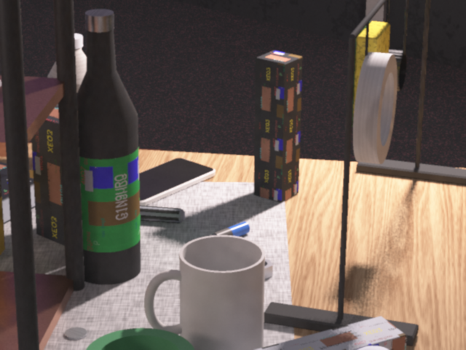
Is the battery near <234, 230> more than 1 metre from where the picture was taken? Yep.
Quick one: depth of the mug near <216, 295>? Approx. 1.27 metres.
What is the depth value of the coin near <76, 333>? Approx. 1.36 metres.
